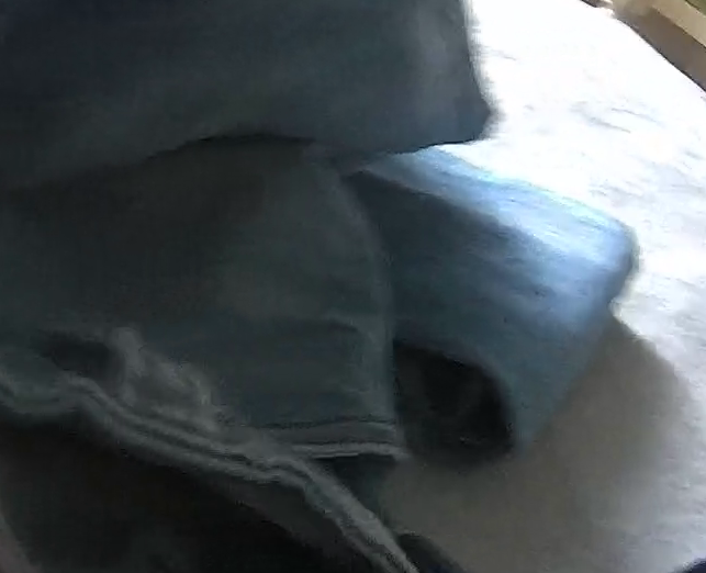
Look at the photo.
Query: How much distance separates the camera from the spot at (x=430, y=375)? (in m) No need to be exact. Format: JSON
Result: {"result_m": 0.26}
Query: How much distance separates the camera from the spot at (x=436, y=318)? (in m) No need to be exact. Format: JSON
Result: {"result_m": 0.24}
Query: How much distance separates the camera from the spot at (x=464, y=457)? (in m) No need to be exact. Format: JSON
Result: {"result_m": 0.25}
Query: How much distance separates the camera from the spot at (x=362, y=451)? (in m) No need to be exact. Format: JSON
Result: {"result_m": 0.16}
